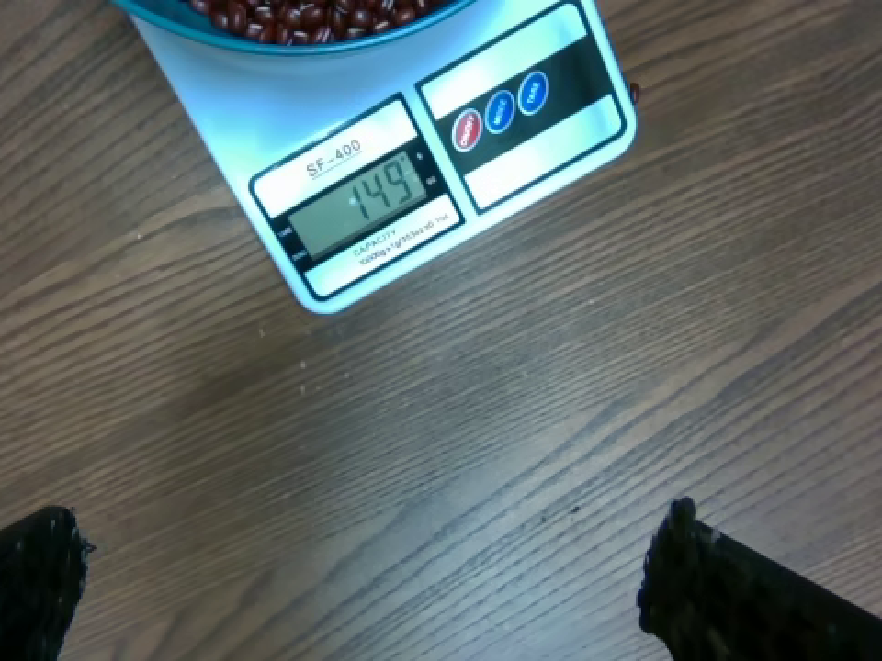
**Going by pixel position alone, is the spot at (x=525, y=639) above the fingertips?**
Nope

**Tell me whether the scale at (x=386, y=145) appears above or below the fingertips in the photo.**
Above

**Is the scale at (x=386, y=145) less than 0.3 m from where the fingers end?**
Yep

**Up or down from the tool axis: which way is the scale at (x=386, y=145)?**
Up

